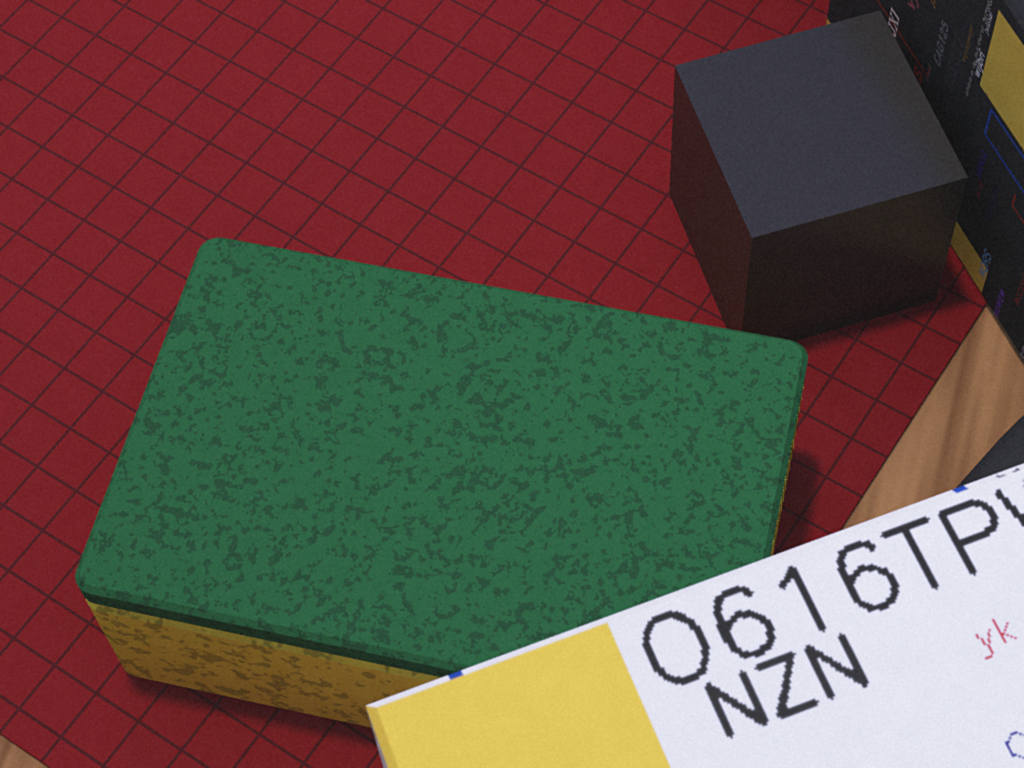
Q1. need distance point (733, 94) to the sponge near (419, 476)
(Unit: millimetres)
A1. ~93 millimeters

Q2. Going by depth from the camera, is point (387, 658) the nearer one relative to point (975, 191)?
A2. Yes

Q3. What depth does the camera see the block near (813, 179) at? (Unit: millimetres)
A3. ~348 millimeters

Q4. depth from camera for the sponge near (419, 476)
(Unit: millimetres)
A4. ~324 millimeters

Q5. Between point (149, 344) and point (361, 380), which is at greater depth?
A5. Point (149, 344)

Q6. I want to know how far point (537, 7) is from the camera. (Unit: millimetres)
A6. ~422 millimeters

